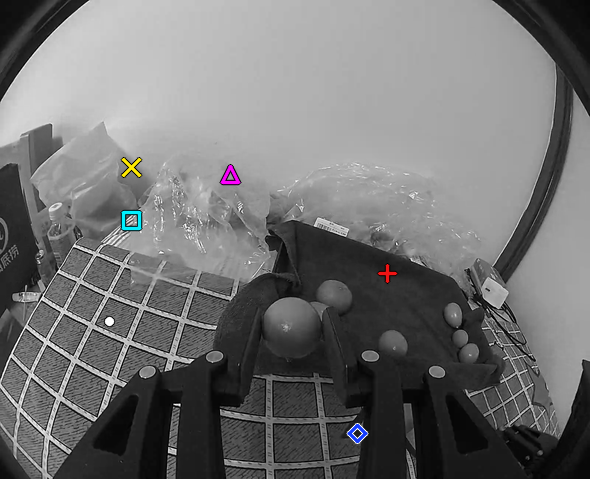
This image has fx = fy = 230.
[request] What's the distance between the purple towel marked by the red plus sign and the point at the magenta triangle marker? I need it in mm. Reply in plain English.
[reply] Measured point to point, the purple towel marked by the red plus sign and the point at the magenta triangle marker are 290 mm apart.
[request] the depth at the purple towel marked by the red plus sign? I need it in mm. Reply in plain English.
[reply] Looking through the camera, the purple towel marked by the red plus sign is about 346 mm away.
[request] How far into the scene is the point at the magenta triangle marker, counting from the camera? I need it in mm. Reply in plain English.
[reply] Along the camera's viewing axis, the point at the magenta triangle marker is 315 mm out.
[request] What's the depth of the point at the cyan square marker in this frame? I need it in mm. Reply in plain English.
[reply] The point at the cyan square marker has a depth from the camera of 282 mm.
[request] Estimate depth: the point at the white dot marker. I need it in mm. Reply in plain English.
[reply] From the viewpoint of this photo, the point at the white dot marker is 149 mm away.
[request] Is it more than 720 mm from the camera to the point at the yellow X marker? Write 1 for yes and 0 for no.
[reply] 0
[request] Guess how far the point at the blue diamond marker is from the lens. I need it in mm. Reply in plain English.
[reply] The photo places the point at the blue diamond marker at a depth of 138 mm.
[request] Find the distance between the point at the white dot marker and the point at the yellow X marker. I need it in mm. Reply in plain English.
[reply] The distance of the point at the white dot marker from the point at the yellow X marker is about 417 mm.
